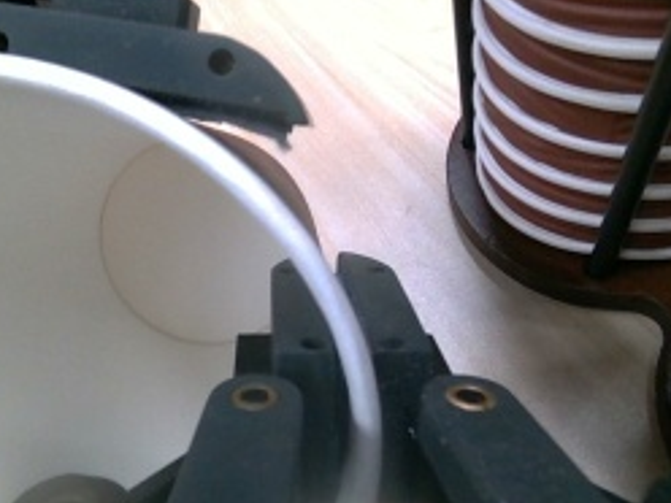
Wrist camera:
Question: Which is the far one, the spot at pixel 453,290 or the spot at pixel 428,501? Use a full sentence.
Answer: From the camera's viewpoint, the farther of the spot at pixel 453,290 and the spot at pixel 428,501 is the spot at pixel 453,290.

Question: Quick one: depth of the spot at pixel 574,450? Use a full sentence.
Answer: The distance from the camera to the spot at pixel 574,450 is 166mm.

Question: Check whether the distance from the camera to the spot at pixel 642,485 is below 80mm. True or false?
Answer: False.

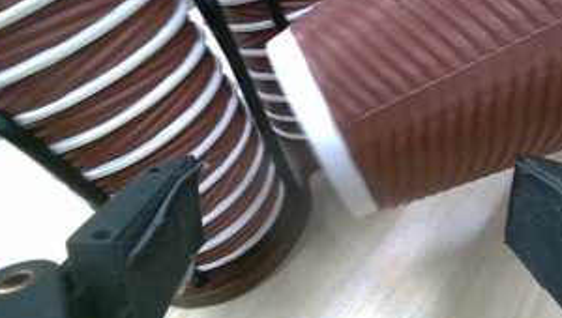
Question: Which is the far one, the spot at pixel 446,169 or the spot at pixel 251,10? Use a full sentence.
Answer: From the camera's viewpoint, the farther of the spot at pixel 446,169 and the spot at pixel 251,10 is the spot at pixel 251,10.

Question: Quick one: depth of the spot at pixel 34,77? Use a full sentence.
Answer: The distance from the camera to the spot at pixel 34,77 is 130mm.

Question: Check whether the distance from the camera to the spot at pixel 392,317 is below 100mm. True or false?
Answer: False.

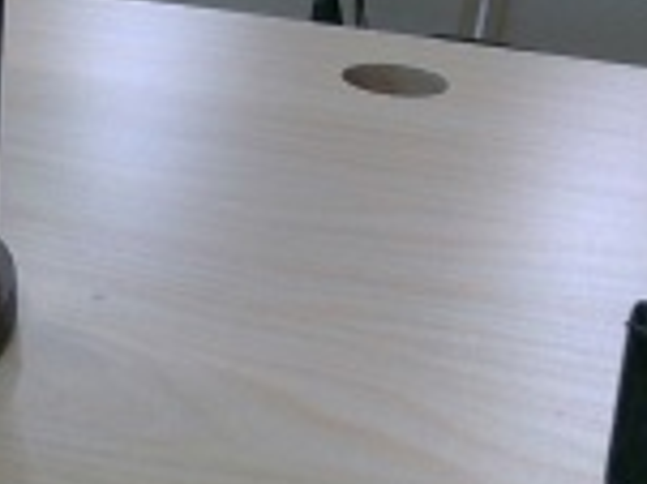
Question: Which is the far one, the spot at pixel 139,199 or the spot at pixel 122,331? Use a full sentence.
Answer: From the camera's viewpoint, the farther of the spot at pixel 139,199 and the spot at pixel 122,331 is the spot at pixel 139,199.

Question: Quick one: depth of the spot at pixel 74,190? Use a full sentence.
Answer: The distance from the camera to the spot at pixel 74,190 is 308mm.

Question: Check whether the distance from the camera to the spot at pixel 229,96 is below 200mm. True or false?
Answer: False.

